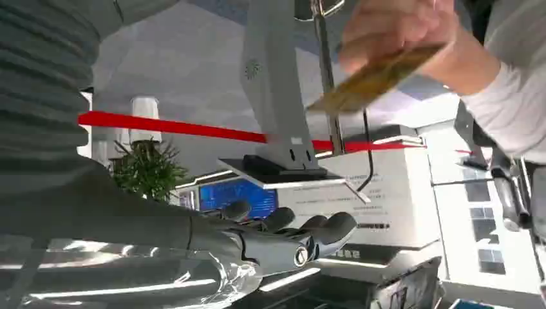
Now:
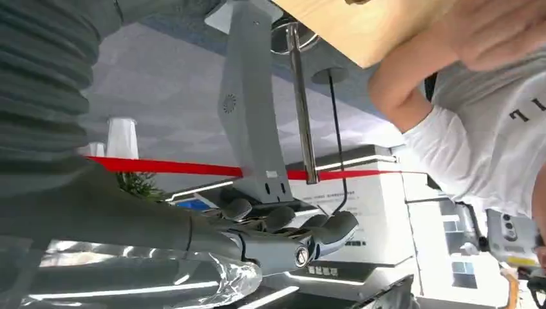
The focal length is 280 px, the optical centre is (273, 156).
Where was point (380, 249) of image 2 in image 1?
[405, 232]
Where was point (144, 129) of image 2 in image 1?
[167, 107]
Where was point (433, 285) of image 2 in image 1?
[460, 270]
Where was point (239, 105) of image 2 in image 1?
[261, 69]
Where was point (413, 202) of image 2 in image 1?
[440, 185]
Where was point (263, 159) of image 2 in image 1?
[286, 126]
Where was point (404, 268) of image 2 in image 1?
[430, 251]
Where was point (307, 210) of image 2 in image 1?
[333, 179]
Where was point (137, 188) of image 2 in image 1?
[160, 166]
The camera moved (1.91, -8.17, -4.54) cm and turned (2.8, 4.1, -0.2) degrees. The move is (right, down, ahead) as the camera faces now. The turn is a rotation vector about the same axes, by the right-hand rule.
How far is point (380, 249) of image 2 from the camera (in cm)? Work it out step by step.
Match in image 1: (405, 232)
Lens distortion: small
Without the rotation = (405, 232) rotated by (-2.8, -4.1, 0.2) degrees = (383, 245)
Shift in y = 245 − 249 = -4 px, too small to triangulate
Estimated depth ≈ 467.8 cm
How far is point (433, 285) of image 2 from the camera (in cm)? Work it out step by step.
Match in image 1: (460, 270)
Lens distortion: small
Without the rotation = (460, 270) rotated by (-2.8, -4.1, 0.2) degrees = (435, 281)
Shift in y = 281 − 285 = -4 px, too small to triangulate
Estimated depth ≈ 465.6 cm
